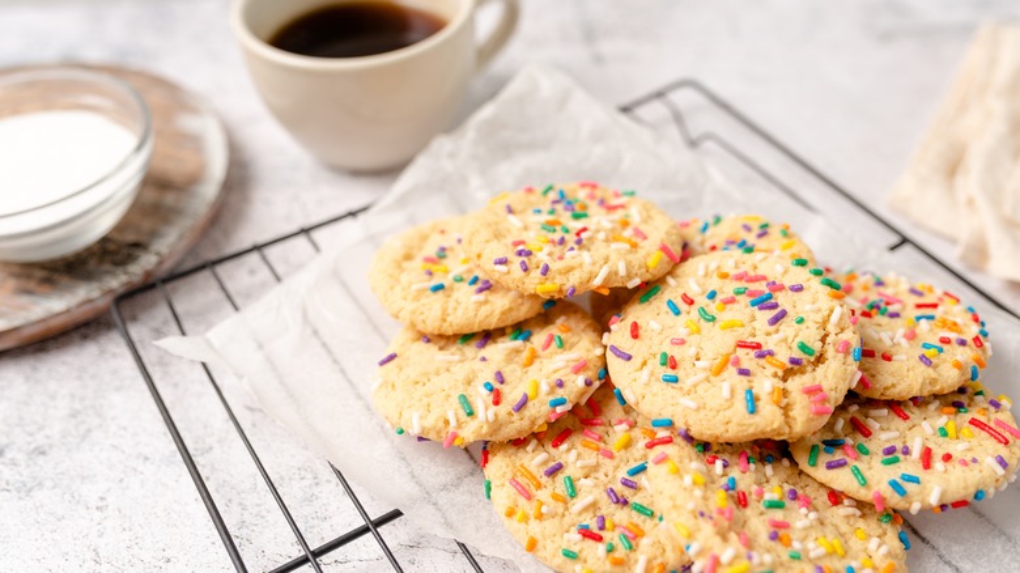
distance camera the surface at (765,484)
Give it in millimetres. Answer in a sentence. The surface at (765,484) has a depth from the camera of 380 mm.
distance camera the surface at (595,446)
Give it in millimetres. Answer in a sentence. The surface at (595,446) has a depth from the camera of 391 mm.
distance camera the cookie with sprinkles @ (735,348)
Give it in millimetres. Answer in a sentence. The cookie with sprinkles @ (735,348) has a depth from the camera of 383 mm.
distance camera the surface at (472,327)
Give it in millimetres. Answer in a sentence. The surface at (472,327) has a depth from the camera of 411 mm.
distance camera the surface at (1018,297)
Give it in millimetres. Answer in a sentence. The surface at (1018,297) has a depth from the camera of 486 mm.
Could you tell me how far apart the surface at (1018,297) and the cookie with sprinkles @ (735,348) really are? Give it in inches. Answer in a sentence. The distance of the surface at (1018,297) from the cookie with sprinkles @ (735,348) is about 6.4 in.
